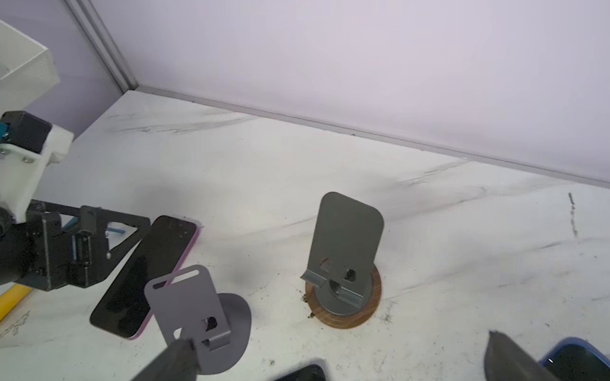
Prompt: what is distance of the spot at pixel (489, 277) to the camera
A rough figure will do. Tell me briefly.
Response: Depth: 0.38 m.

Prompt: Which is closer to the camera if you compare the spot at pixel (182, 178) and the spot at pixel (370, 209)? Tell me briefly.
Response: The spot at pixel (370, 209).

Prompt: In three-dimensional space, how far apart are the spot at pixel (409, 257) and the spot at pixel (344, 178)? A rough figure will do. Answer in a sentence.
Response: They're about 0.15 m apart.

